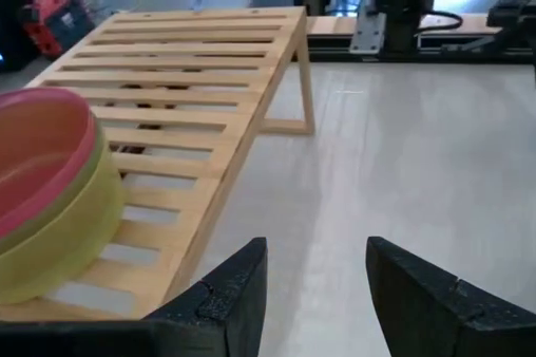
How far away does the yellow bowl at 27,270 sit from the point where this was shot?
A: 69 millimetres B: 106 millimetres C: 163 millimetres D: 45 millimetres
C
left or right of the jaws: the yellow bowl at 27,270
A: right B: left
B
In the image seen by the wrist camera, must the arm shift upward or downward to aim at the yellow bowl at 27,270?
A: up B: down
B
